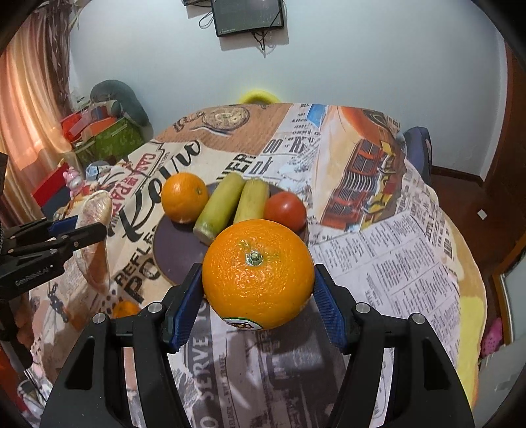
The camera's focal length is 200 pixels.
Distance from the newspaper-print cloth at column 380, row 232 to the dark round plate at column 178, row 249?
Estimated: 255 mm.
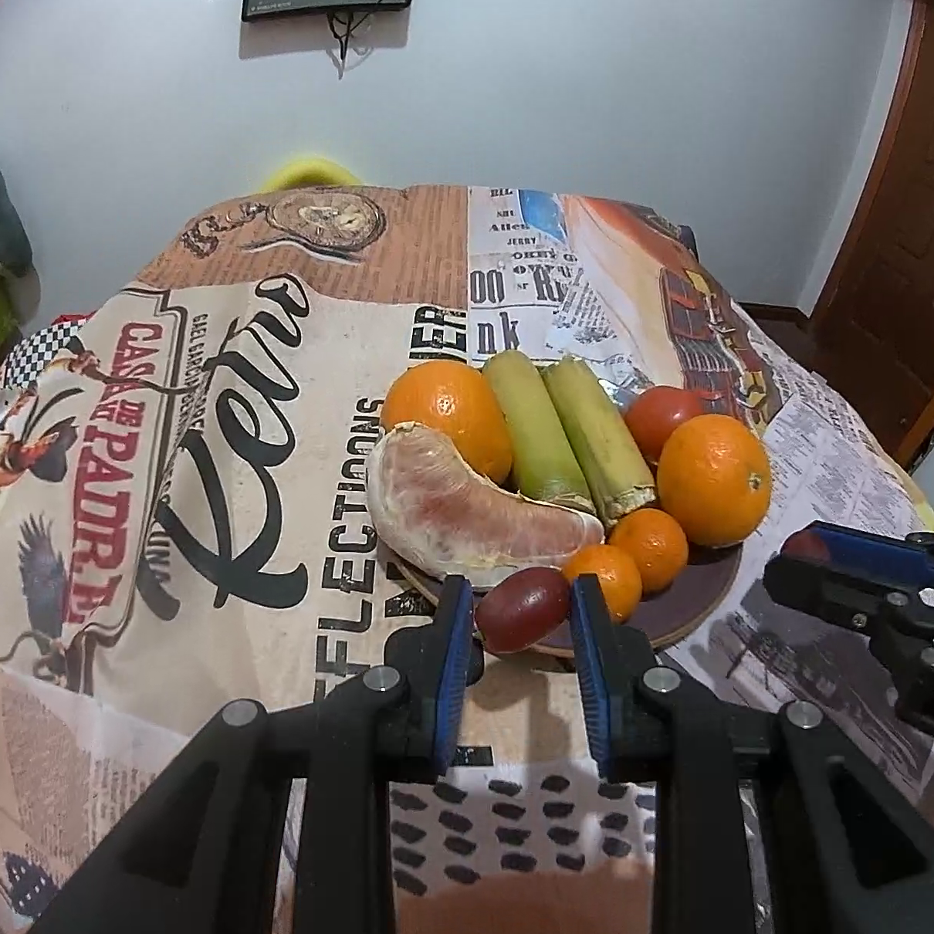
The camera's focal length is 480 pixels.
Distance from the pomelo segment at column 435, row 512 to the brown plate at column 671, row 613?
Estimated: 110 mm.
